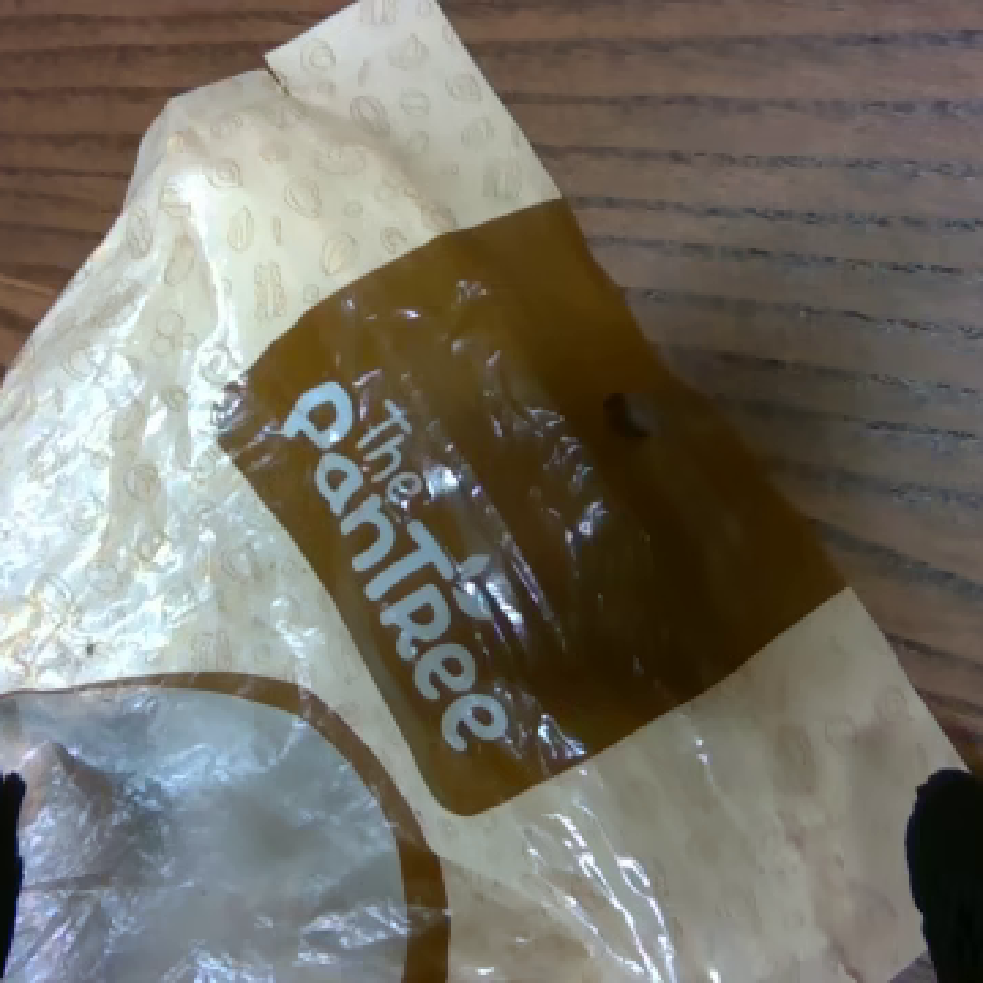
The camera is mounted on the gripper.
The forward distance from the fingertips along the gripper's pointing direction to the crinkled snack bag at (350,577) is 37 mm.
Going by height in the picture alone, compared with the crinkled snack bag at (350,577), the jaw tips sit lower.
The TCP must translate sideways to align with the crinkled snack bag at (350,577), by 19 mm to the left.
